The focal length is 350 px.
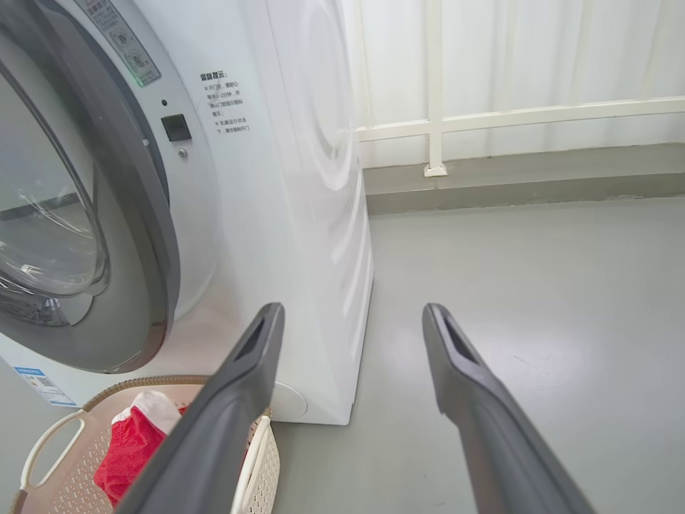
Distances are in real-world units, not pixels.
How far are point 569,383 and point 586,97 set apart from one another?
993 mm

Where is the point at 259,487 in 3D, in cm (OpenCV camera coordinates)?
(-9.9, 27.3, 39.0)

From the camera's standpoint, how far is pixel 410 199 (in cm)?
118.2

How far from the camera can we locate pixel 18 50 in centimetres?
22.7

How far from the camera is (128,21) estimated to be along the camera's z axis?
11.45 inches

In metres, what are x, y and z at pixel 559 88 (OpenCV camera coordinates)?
(0.684, -0.532, 1.137)

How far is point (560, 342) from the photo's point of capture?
642 millimetres

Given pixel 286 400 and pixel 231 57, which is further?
pixel 286 400

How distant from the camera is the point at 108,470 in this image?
15.02 inches

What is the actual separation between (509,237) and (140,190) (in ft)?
3.055

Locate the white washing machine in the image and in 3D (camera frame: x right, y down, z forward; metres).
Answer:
[314,179], at (-0.033, -0.088, 0.409)

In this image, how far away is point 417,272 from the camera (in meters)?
0.902

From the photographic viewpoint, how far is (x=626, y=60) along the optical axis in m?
1.060

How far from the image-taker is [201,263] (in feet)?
1.352

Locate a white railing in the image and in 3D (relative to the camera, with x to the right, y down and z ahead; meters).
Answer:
(528, 115), at (0.586, -0.447, 1.137)

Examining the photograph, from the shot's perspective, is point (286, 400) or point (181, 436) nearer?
point (181, 436)

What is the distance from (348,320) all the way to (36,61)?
46.0cm

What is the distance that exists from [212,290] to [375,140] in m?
1.072

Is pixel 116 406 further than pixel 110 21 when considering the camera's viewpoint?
Yes
